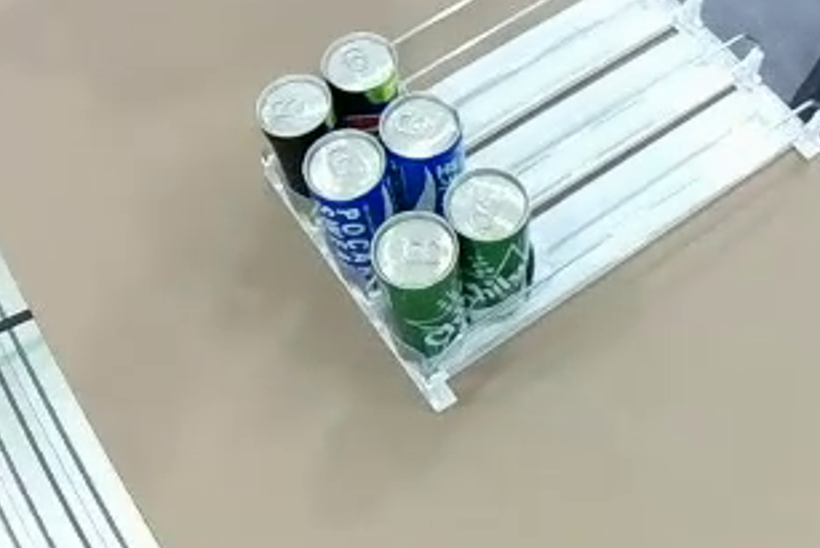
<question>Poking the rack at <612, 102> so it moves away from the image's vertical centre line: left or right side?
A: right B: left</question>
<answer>B</answer>
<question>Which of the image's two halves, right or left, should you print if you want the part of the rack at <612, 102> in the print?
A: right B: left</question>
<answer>A</answer>
